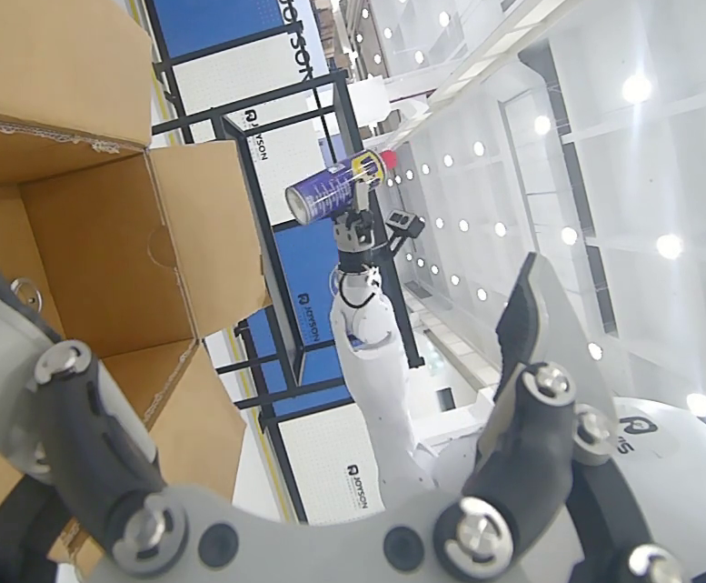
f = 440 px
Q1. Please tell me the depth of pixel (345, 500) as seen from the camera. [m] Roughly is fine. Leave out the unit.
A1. 3.6

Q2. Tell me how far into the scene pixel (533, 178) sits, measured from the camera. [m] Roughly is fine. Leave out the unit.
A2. 5.8

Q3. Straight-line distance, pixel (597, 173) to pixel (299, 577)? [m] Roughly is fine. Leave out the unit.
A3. 5.9

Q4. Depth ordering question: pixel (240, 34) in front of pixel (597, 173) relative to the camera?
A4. yep

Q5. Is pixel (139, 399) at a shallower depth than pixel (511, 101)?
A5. yep

